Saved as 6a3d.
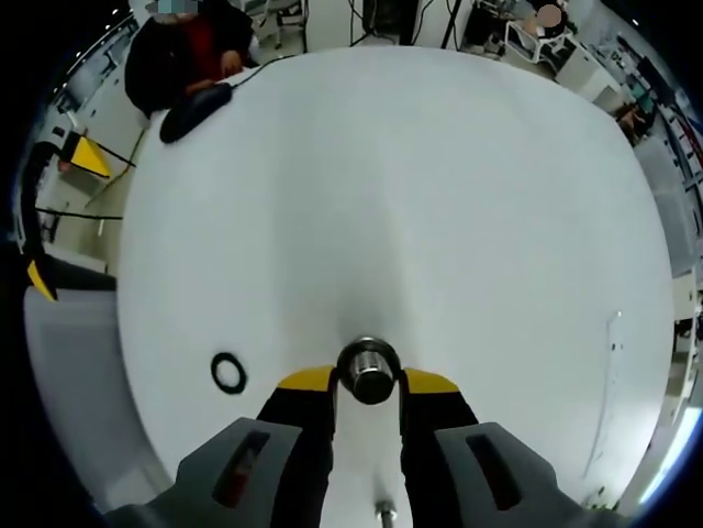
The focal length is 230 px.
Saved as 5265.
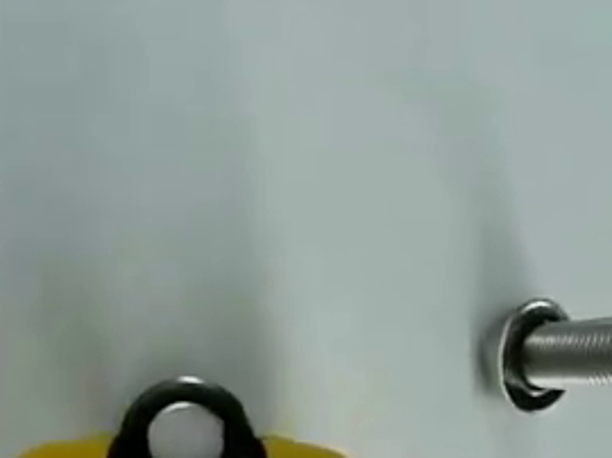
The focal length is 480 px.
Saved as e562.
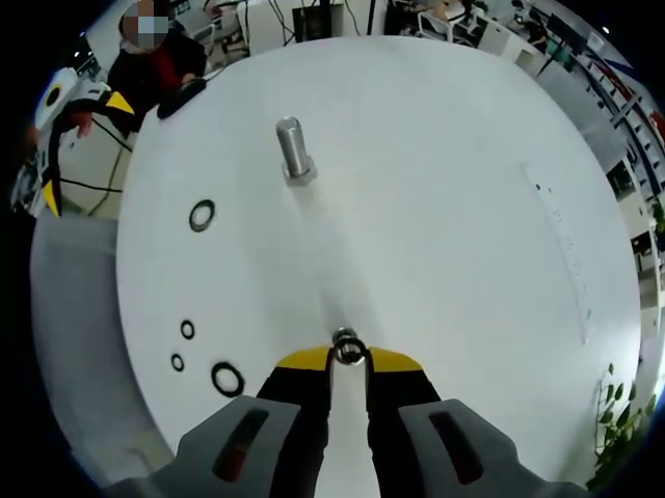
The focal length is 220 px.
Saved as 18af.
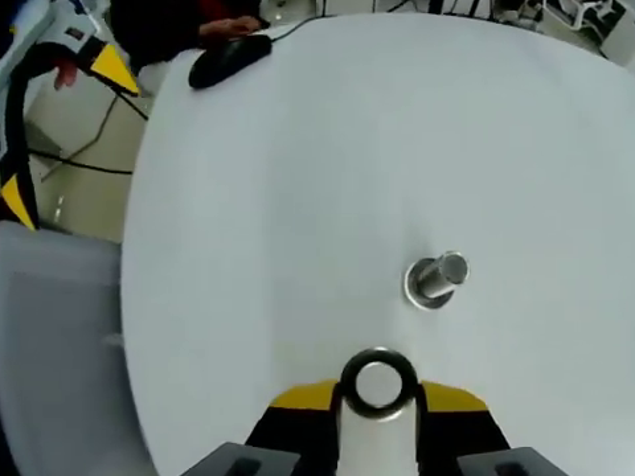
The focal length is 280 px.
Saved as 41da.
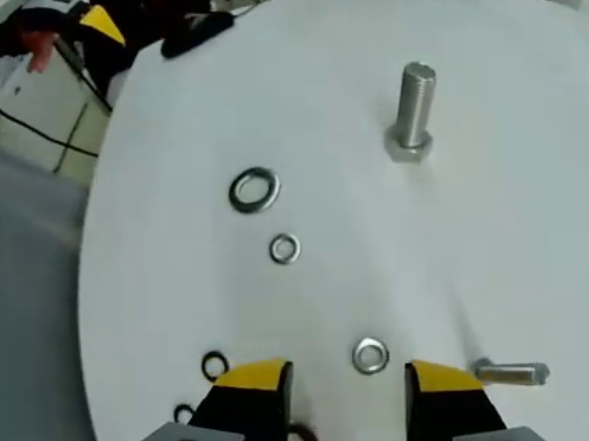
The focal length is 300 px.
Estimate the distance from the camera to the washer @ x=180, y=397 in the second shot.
11.8 cm
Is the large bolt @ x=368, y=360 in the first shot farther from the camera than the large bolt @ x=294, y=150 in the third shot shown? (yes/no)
No
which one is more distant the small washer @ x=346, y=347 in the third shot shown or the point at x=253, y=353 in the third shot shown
The point at x=253, y=353 in the third shot shown
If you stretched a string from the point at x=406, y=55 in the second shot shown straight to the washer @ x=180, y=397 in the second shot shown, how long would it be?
13.4 cm
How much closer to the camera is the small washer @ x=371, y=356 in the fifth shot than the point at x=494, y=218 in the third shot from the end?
5.9 cm
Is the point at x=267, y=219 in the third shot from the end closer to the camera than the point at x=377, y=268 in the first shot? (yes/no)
No
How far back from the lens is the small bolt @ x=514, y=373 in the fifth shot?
8.3 cm
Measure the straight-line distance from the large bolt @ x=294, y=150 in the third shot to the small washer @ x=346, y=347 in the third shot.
14.9 cm
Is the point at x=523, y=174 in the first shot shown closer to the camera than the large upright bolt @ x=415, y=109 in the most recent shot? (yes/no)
No
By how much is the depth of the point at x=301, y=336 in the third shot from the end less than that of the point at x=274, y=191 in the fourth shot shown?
6.5 cm
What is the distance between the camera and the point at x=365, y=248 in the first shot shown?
16.2 cm
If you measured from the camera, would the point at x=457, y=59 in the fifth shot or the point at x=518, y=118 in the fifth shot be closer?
The point at x=518, y=118 in the fifth shot
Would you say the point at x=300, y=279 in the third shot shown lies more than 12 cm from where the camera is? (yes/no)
Yes
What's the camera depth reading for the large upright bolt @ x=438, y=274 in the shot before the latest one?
13.4 cm
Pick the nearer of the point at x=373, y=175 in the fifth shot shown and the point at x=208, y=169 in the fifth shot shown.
The point at x=373, y=175 in the fifth shot shown
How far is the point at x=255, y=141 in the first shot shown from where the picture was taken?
18.1 cm
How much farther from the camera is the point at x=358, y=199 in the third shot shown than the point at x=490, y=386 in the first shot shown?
5.4 cm
